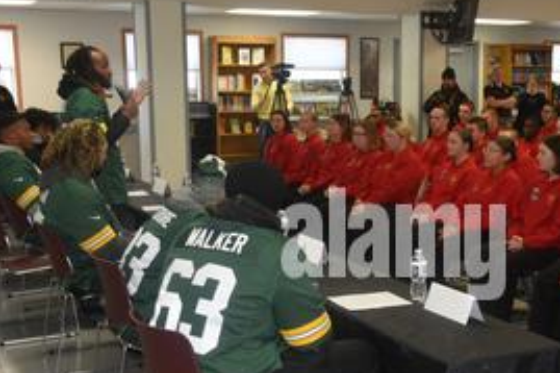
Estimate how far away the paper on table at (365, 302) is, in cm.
325.6
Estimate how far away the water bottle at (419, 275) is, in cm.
337.4
